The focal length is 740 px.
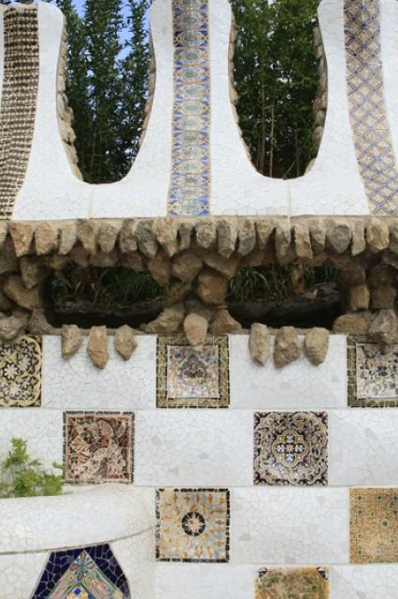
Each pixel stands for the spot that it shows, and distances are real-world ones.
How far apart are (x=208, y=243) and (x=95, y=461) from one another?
138cm

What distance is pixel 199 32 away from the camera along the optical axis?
4.82 m

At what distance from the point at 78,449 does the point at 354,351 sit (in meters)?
1.64

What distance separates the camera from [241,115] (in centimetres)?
695

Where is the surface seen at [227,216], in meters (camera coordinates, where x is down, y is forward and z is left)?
(-0.46, 4.12, -0.16)

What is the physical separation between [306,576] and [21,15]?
388cm

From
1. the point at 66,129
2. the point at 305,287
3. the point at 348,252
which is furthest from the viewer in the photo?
the point at 305,287

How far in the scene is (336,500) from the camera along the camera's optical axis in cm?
409

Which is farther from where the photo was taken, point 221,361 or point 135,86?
point 135,86

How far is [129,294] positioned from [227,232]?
9.94 feet

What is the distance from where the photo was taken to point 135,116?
7414 mm

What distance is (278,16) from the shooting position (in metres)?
6.70

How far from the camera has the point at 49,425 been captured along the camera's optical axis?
4140 mm

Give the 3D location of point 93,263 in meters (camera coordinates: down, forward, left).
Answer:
(-0.20, 4.14, 0.59)

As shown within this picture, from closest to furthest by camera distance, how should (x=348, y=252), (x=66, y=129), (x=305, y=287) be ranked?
(x=348, y=252) → (x=66, y=129) → (x=305, y=287)

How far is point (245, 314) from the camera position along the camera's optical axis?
5277 mm

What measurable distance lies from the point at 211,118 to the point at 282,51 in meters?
2.49

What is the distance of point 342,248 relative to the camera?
394 centimetres

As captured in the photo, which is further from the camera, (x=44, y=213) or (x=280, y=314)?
(x=280, y=314)

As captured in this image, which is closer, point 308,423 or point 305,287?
point 308,423

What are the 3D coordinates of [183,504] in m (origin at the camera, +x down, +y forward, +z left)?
(1.14, 4.10, 0.09)

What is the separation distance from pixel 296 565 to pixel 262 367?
111cm

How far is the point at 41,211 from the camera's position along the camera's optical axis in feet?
13.8
